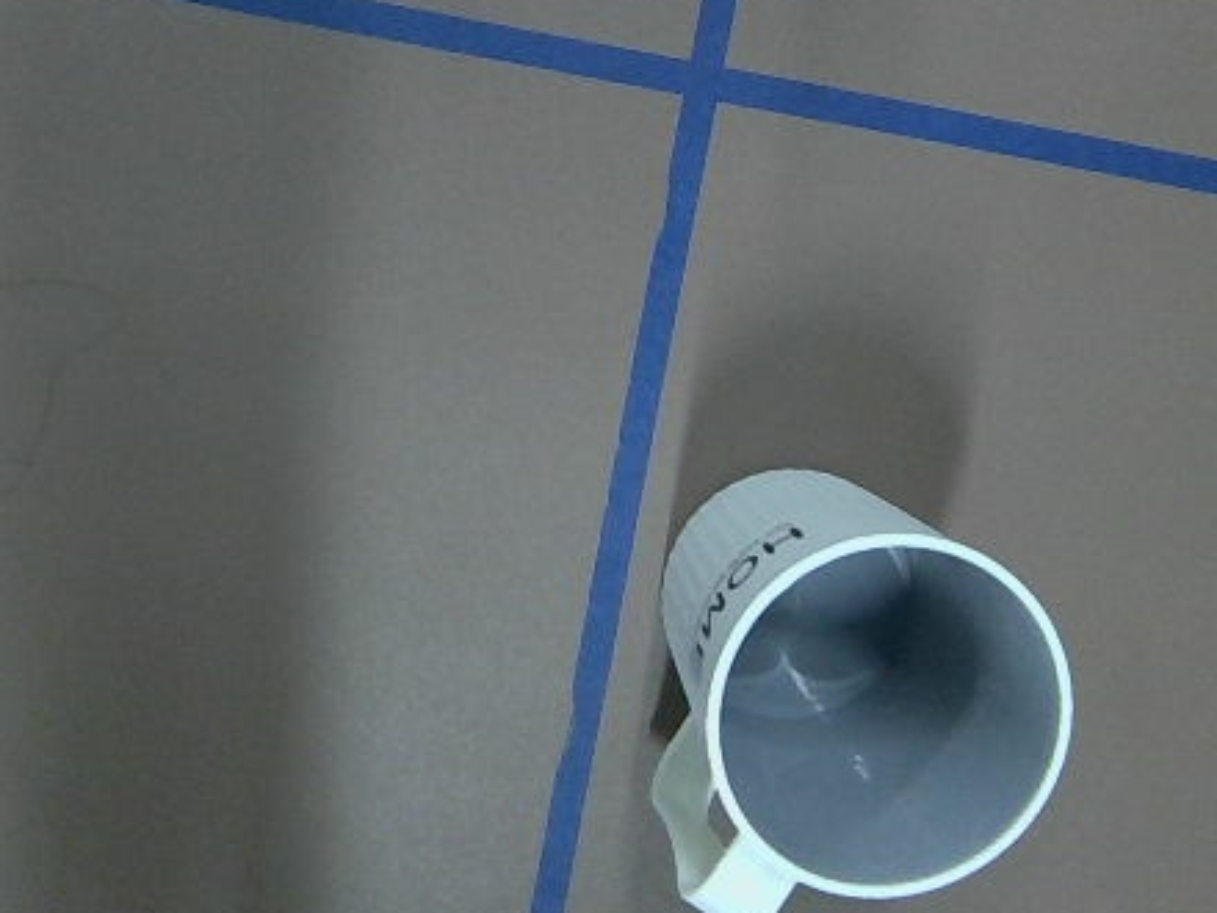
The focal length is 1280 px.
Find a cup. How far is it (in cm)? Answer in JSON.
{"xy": [864, 729], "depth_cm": 35.7}
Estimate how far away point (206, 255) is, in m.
0.360
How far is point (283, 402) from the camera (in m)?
0.364
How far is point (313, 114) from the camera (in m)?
0.359
